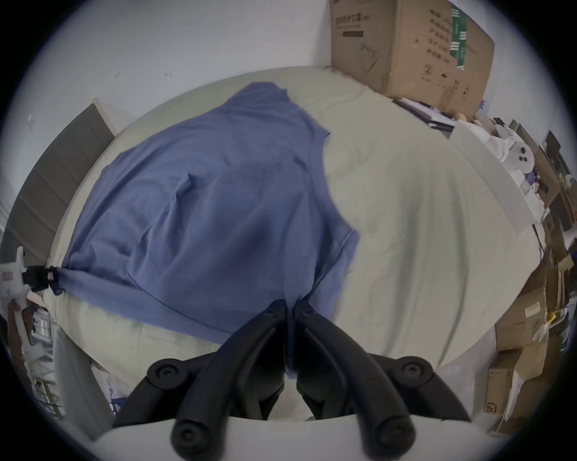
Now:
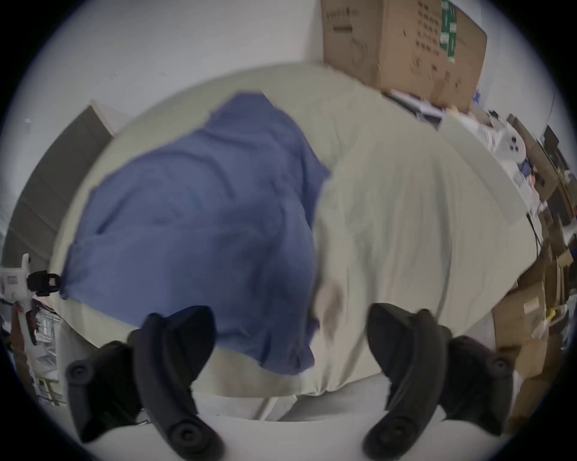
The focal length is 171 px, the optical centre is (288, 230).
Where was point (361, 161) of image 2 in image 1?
[378, 169]
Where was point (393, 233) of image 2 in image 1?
[412, 245]
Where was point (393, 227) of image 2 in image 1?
[411, 239]
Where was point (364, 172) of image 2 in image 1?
[382, 181]
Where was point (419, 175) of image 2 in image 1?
[434, 185]
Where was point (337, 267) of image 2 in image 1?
[357, 280]
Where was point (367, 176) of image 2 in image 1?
[385, 185]
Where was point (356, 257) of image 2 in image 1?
[377, 269]
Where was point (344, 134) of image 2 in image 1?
[360, 141]
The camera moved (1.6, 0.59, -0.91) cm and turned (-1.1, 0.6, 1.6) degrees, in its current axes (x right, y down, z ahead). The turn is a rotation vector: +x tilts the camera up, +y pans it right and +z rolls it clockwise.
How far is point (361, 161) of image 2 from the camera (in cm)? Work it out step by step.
Same point in image 1: (378, 169)
Lens distortion: too large to triangulate
Depth by eye ≈ 20.2 cm
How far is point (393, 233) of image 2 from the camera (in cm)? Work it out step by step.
Same point in image 1: (412, 245)
Lens distortion: too large to triangulate
Depth by eye ≈ 15.3 cm
